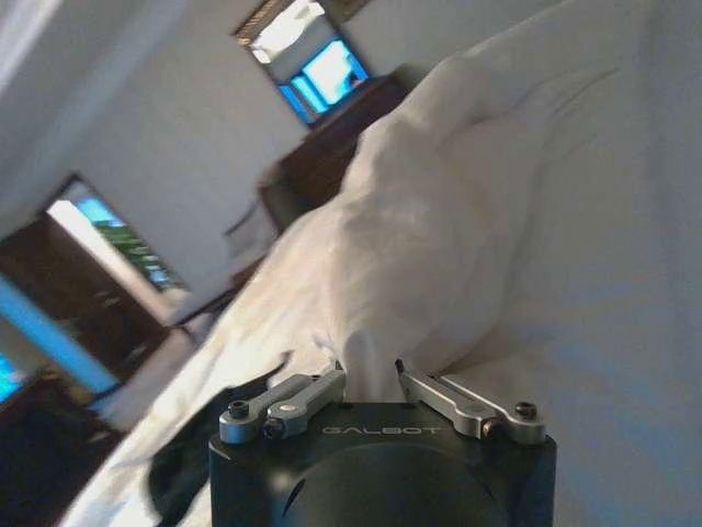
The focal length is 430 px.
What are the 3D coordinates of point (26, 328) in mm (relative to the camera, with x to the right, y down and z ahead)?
(-3249, 637, 4341)

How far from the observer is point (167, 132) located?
12.769 ft

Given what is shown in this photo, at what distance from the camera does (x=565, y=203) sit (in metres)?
0.490

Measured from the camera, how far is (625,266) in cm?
42.7

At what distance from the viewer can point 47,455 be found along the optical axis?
2.505m

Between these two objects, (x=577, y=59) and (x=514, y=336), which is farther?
(x=577, y=59)

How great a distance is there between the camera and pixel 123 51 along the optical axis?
3595mm

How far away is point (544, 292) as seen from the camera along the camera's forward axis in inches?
15.91

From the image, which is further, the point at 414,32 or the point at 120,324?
the point at 120,324

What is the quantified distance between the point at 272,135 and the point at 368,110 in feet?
3.450

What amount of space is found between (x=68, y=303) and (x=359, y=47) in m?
3.918

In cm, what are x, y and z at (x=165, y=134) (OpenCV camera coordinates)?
(-165.1, -120.2, 390.9)

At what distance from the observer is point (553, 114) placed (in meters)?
0.591

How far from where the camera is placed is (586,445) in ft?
0.934

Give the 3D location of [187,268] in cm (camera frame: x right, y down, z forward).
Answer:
(-170.0, 2.3, 459.4)

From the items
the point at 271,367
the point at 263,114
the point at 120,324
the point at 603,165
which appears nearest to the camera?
the point at 603,165

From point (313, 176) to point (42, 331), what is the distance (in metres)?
3.358

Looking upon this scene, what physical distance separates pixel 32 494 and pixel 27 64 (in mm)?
2765

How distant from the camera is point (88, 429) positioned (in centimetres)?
277.3

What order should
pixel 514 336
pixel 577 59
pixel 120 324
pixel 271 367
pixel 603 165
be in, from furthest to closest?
pixel 120 324 → pixel 271 367 → pixel 577 59 → pixel 603 165 → pixel 514 336

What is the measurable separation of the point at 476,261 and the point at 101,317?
204.14 inches

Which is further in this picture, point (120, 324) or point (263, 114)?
point (120, 324)

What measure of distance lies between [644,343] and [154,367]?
4.682 metres
